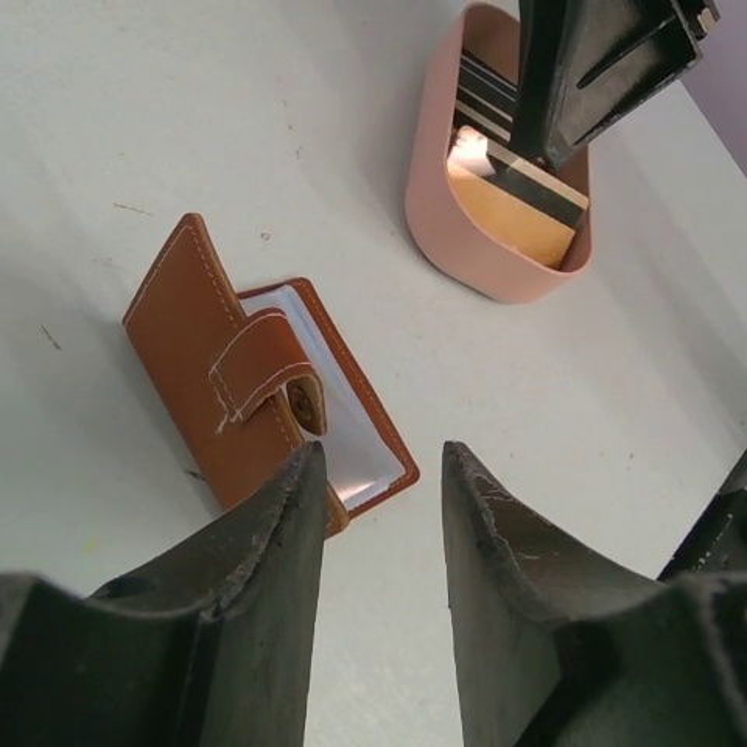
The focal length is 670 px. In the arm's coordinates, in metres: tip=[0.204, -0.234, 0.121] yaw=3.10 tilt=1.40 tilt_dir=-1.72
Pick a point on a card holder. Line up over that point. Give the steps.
Card holder: pixel (256, 374)
Where the gripper would land: (215, 557)
Offset right in the image ≈ -0.015 m, ignoring height (the point only appears right of the landing spot because of the viewpoint)
Offset up in the image ≈ 0.039 m
Image right, in the arm's axes = (cos(yaw), sin(yaw)) = (cos(3.10), sin(3.10)) = (-0.999, 0.042)
Image up, in the arm's axes = (-sin(yaw), cos(yaw)) = (-0.042, -0.999)
Move = offset right × image right + offset up × image up = -0.015 × (-0.999, 0.042) + 0.039 × (-0.042, -0.999) = (0.013, -0.040) m
New position = tip + move = (0.204, -0.234) + (0.013, -0.040) = (0.217, -0.274) m
Distance to move = √(0.013² + (-0.040)²) = 0.042 m
Lined up already (within 0.02 m)? 0.042 ≥ 0.02, so no
